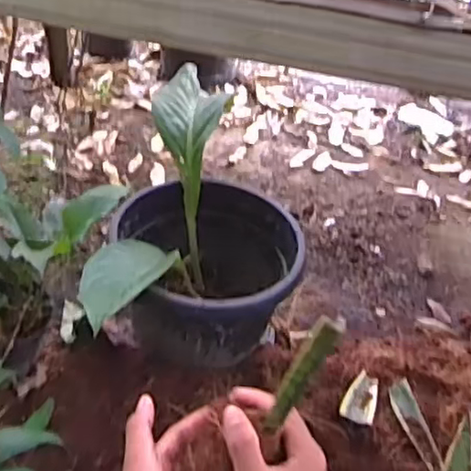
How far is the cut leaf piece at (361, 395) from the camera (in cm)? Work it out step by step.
Opposite edges: (361, 371), (361, 426)
Actual size ≈ 9.4 cm
Size in pixels = 426 - 371 = 55 px
Focal length ≈ 640 px
Depth = focal length × actual size / size in pixels = 640 × 9.4 / 55 = 109.4 cm
